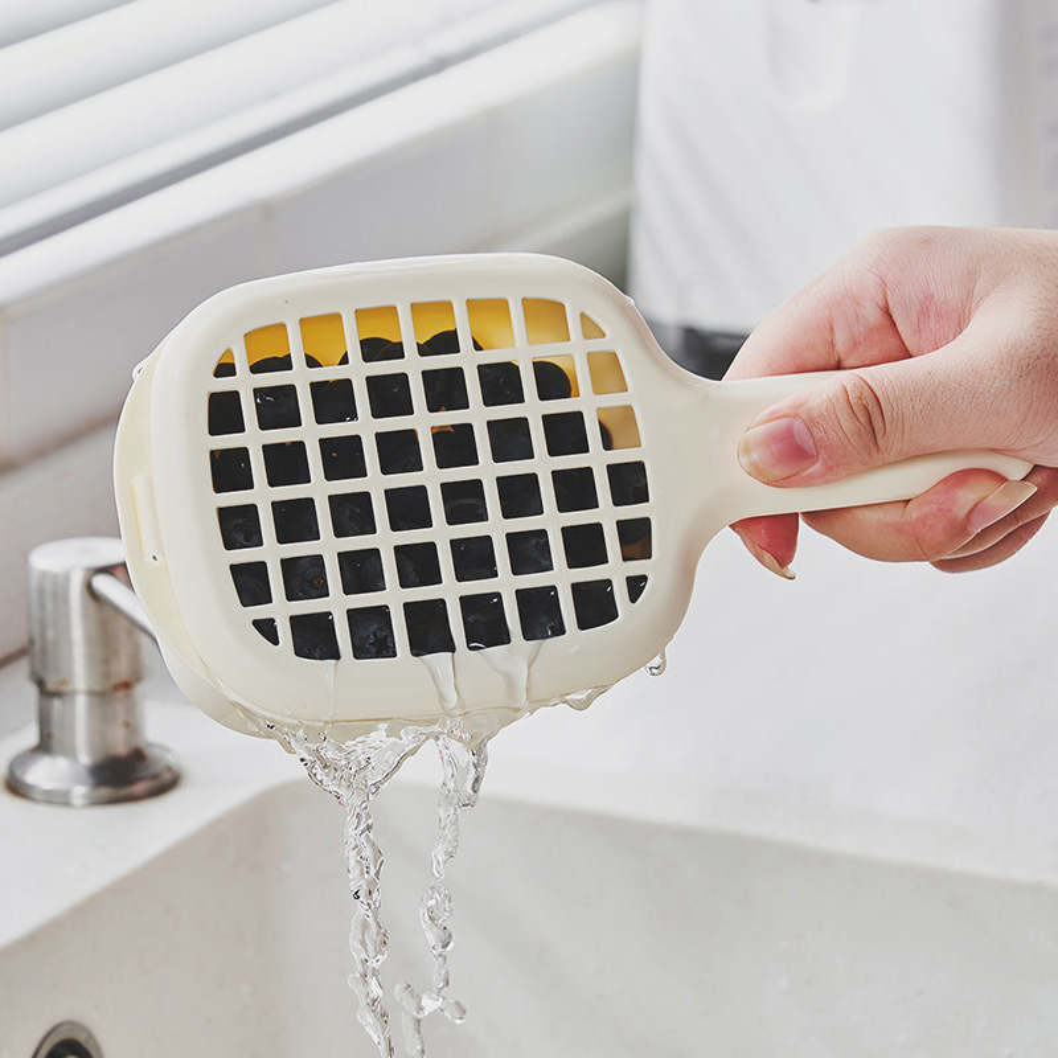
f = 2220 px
Question: Is the cream plastic colander located more distant from the camera compared to the point at 117,831?
Answer: no

Question: Q: distance between the point at 242,359 and the cream plastic colander at pixel 433,492?
Answer: 57mm

Question: What distance is there between the point at 164,401 and the point at 255,627?
Answer: 60mm

Question: Find the distance between the point at 255,627 and the camera.
Answer: 549mm

